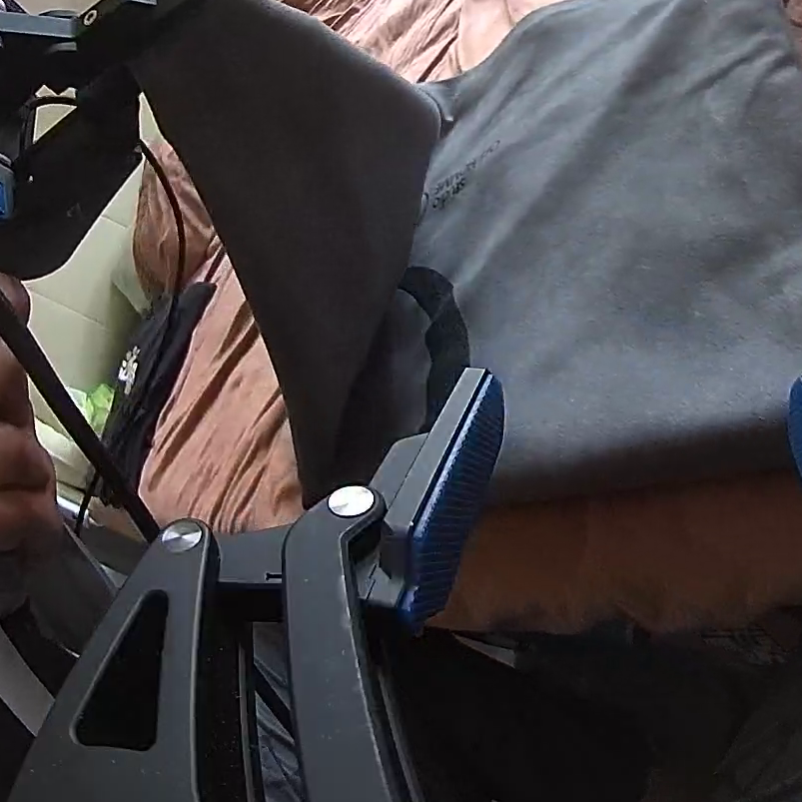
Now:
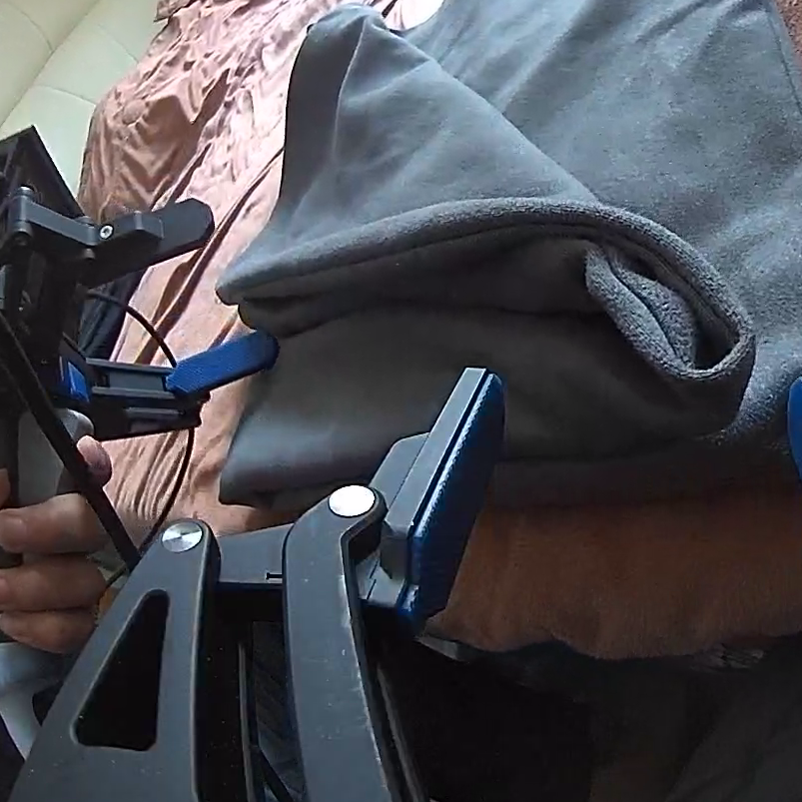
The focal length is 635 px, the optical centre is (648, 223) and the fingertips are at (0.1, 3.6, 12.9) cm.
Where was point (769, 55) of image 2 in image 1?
[801, 109]
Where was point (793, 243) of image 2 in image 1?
out of view
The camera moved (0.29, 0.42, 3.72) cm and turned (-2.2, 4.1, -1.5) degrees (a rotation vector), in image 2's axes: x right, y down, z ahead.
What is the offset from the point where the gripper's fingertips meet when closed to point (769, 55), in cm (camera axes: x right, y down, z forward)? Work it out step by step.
Same point in image 1: (801, 109)
Lens distortion: too large to triangulate
Estimated depth ≈ 22.3 cm
Right of the camera ≈ 4.4 cm
Down from the camera ≈ -6.1 cm
Offset = (right, down, depth) - fingertips = (4.4, -6.1, 22.3) - (0.1, 3.6, 12.9) = (4.3, -9.7, 9.4) cm
Would the fingertips close on that exact spot? no
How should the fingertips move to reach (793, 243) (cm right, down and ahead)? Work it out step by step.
Same point in image 1: out of view, so can't triangulate
Estimated depth ≈ 16.9 cm
Right of the camera = (x - centre x) × depth / focal length = (793 - 648) × 16.9 / 635 = 3.9 cm
Down from the camera = (y - centre y) × depth / focal length = (243 - 223) × 16.9 / 635 = 0.5 cm
Offset = (right, down, depth) - fingertips = (3.9, 0.5, 16.9) - (0.1, 3.6, 12.9) = (3.8, -3.1, 4.0) cm
Would the fingertips close on that exact spot? no
